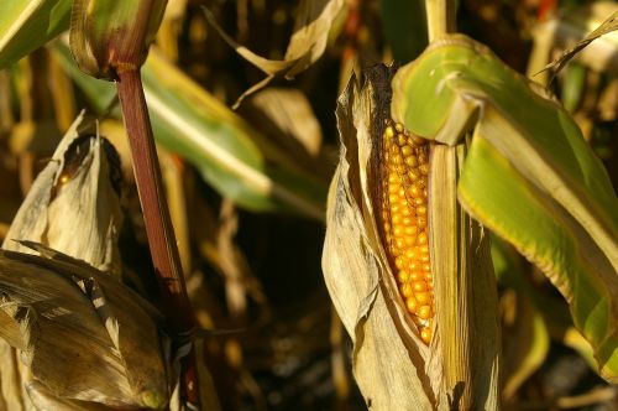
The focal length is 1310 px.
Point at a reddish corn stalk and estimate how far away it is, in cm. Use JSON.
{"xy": [157, 220], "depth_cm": 79.4}
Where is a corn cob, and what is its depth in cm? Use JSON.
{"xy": [407, 220], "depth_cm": 77.5}
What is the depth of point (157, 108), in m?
1.17
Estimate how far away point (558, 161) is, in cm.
69.7
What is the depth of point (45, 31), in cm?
80.7
